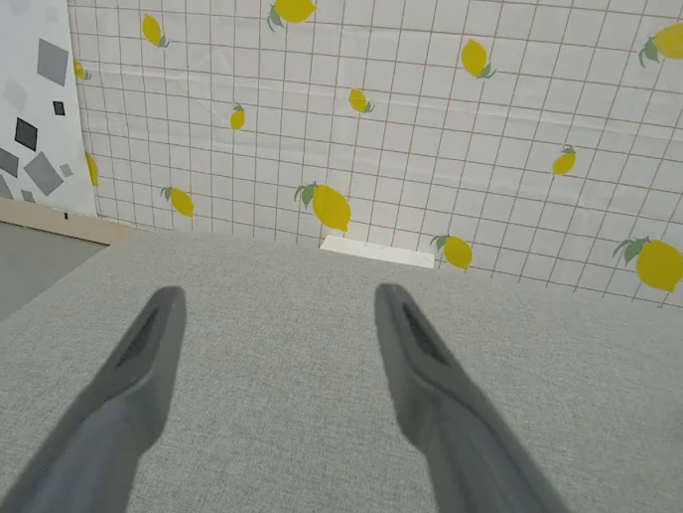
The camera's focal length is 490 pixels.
> Camera distance of the spot at column 359, row 436? Reply in plain English.
Roughly 27.5 cm.
> Determine whether the spot at column 345, row 392 is positioned at a distance of less than 12 cm from the camera. Write 1 for yes and 0 for no.
0
> Quick one: the spot at column 204, row 189 or the spot at column 353, row 11, which is farther out from the camera? Reply in plain English.
That's the spot at column 204, row 189.
